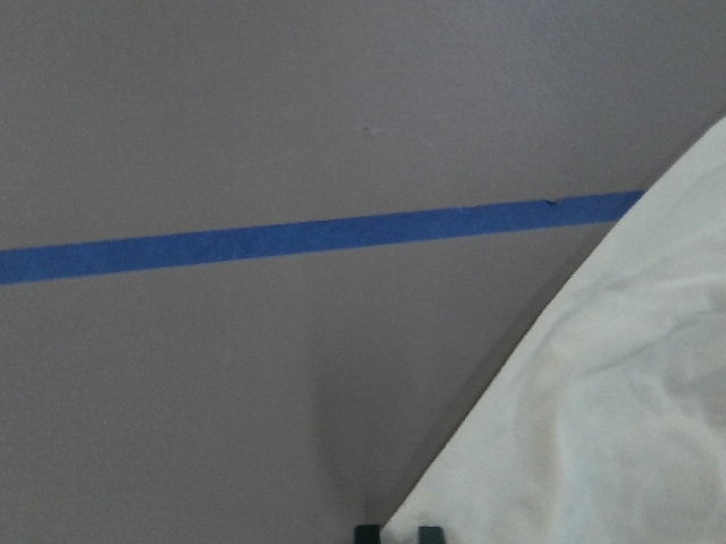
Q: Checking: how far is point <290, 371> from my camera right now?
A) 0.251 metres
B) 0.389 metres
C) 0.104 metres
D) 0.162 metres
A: D
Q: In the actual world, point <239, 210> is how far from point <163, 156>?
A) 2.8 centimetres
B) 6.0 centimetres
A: A
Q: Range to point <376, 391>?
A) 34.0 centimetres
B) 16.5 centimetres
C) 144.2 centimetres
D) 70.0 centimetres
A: B
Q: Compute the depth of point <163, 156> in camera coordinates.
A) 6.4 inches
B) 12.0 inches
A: A
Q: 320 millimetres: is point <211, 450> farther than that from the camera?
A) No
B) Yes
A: A
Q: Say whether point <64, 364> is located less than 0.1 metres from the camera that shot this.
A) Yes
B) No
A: B
